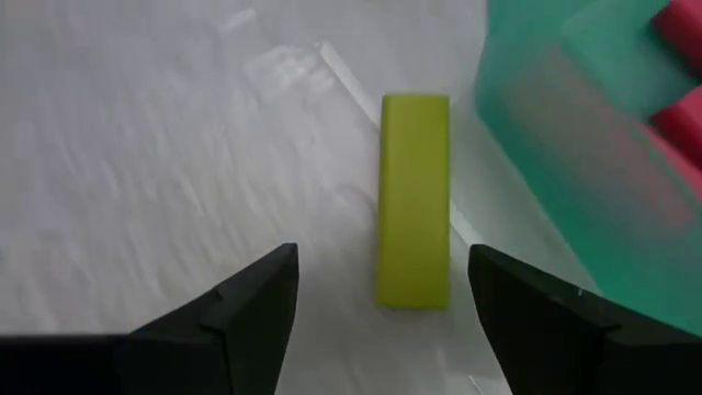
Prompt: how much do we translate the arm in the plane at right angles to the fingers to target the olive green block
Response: Roughly 1.3 centimeters to the right and 1.1 centimeters up.

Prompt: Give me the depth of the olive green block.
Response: Its depth is about 12.6 centimeters.

